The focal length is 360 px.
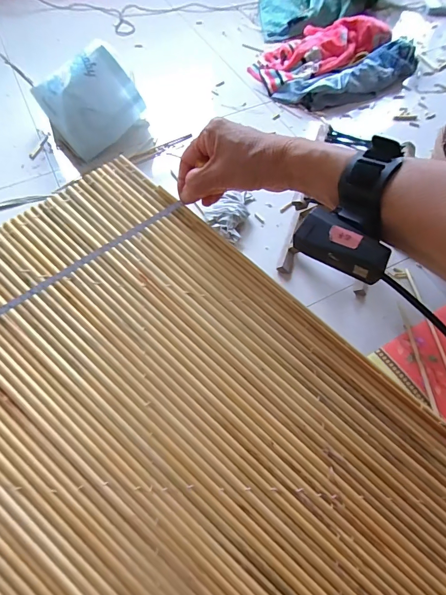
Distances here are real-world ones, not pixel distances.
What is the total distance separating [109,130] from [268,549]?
1.15 metres

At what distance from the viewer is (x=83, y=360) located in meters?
0.31

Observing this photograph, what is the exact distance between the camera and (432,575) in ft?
0.93

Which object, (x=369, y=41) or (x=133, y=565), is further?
(x=369, y=41)

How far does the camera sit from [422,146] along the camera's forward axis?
3.816ft

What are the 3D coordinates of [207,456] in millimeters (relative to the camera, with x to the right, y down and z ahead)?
(-13, 129, 295)

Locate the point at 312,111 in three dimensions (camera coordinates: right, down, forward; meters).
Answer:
(0.308, -0.639, 1.256)

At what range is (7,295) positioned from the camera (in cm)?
31.5

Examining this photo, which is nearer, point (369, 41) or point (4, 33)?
point (369, 41)

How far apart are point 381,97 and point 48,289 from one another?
1364 mm

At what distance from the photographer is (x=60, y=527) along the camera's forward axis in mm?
263

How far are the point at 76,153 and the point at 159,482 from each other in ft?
3.58

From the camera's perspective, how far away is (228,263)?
362 millimetres

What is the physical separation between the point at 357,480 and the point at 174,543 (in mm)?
153

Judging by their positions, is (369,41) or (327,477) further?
(369,41)

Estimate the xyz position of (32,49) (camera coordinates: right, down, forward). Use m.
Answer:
(-0.758, -0.986, 1.449)

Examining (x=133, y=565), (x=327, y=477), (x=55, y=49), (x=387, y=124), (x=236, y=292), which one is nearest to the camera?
(x=133, y=565)

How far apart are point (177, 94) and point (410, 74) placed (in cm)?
84.8

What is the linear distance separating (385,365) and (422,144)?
0.78 m

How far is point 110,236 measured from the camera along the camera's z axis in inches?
13.97

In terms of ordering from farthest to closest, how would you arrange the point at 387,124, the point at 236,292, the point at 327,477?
the point at 387,124 > the point at 236,292 > the point at 327,477

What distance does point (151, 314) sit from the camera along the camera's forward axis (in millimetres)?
332

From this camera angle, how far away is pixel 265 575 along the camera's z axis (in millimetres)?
271
